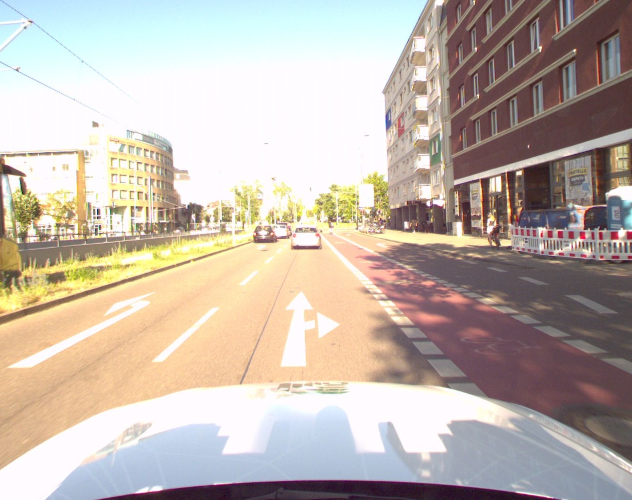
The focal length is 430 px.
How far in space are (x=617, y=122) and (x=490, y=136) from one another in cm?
1132

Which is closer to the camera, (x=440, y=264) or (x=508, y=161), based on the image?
(x=440, y=264)

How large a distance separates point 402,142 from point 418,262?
40.1m

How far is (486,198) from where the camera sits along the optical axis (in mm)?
28770

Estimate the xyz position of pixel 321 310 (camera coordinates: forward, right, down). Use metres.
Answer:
(7.53, 0.08, 1.00)

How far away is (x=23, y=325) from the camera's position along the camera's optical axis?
646 cm

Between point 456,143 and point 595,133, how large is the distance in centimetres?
1647

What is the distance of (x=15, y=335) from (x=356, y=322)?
15.6ft

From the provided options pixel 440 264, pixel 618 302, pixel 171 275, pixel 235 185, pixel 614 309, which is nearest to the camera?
pixel 614 309

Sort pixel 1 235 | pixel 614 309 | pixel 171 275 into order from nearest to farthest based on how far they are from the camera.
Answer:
pixel 614 309 < pixel 1 235 < pixel 171 275

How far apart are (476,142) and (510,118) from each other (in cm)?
524

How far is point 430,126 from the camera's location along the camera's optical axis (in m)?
40.3

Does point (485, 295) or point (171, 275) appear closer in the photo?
point (485, 295)

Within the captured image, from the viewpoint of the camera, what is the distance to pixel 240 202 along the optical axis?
29.7m

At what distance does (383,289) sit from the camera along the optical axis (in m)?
9.71

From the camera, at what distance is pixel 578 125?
710 inches

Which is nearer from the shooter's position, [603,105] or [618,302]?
[618,302]

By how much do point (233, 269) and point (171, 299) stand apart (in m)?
5.76

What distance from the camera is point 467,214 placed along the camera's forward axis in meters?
32.6

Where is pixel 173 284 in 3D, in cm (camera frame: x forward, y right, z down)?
(1073, -355, 83)

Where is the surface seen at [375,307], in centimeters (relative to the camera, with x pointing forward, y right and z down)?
(768, 103, 98)

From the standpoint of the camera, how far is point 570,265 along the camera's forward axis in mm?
14122

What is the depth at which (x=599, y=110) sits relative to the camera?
16.7 meters
